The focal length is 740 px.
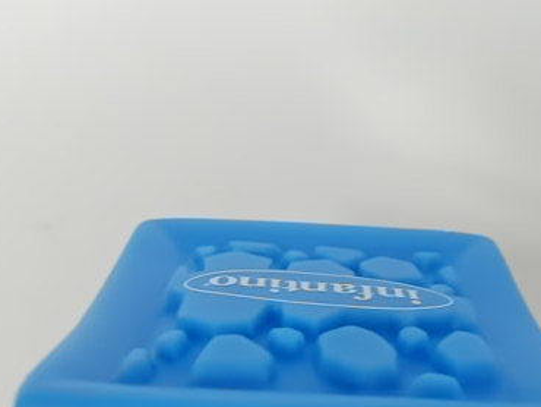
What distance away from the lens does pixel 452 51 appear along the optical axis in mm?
167

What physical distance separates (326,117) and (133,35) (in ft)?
0.154

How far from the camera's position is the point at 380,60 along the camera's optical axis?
168mm

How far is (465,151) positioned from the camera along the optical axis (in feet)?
0.566

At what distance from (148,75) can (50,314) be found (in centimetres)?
6.5

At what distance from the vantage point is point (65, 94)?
0.173 m

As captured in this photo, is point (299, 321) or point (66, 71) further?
point (66, 71)

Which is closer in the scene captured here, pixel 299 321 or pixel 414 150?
pixel 299 321

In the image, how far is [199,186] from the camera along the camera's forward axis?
6.99 inches

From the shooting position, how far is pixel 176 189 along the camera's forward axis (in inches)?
7.00

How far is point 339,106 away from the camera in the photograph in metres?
0.171

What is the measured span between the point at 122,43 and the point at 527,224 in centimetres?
10.4

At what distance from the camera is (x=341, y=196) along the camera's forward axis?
6.96 inches

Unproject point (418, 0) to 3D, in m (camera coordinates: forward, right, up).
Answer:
(0.164, 0.033, 0.045)

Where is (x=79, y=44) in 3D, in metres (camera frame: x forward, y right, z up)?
(0.170, -0.042, 0.035)

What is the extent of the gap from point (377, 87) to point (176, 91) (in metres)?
0.046

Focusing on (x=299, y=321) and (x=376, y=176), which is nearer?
(x=299, y=321)

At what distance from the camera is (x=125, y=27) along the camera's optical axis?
16.8 centimetres

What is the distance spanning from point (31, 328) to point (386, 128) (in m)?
0.101

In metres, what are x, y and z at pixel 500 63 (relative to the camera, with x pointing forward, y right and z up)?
(0.167, 0.052, 0.032)

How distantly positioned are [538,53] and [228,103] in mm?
72
